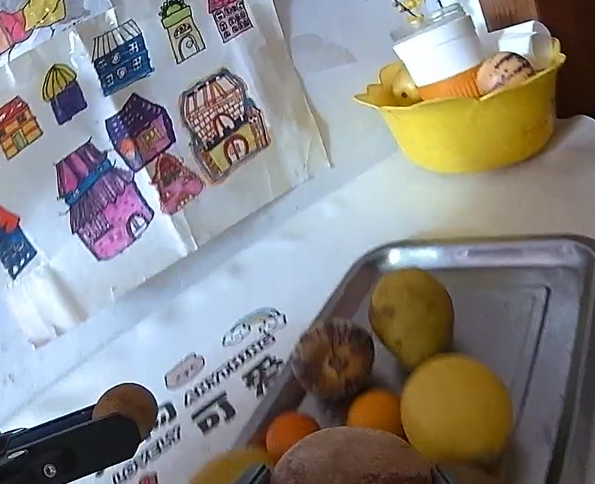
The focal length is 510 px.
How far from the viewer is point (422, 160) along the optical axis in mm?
509

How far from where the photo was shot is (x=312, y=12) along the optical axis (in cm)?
52.6

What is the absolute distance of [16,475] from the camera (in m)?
0.143

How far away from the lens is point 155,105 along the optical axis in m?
0.475

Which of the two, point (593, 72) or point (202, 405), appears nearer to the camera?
point (202, 405)

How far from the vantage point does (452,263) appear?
382 millimetres

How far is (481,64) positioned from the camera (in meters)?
0.449

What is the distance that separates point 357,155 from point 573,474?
1.488 ft

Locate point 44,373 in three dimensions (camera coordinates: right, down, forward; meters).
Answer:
(-0.267, 0.123, 0.484)

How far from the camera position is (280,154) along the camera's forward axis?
0.546 m

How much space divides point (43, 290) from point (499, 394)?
0.419m

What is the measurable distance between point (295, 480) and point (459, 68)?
1.401 ft

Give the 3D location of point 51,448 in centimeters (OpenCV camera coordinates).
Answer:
(-8.9, 6.8, 15.9)

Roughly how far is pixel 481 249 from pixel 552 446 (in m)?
0.176

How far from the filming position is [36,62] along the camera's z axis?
1.333 feet

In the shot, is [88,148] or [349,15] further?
[349,15]

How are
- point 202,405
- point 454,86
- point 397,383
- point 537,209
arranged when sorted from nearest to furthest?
point 397,383 < point 202,405 < point 537,209 < point 454,86

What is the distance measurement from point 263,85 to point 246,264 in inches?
7.27

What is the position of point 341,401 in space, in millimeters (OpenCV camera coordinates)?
(27, 99, 312)

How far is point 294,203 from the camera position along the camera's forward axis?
57.1 centimetres

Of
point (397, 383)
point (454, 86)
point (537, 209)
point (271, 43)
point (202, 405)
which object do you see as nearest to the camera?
point (397, 383)

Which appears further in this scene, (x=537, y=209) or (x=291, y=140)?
(x=291, y=140)

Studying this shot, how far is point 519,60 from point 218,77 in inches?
11.00
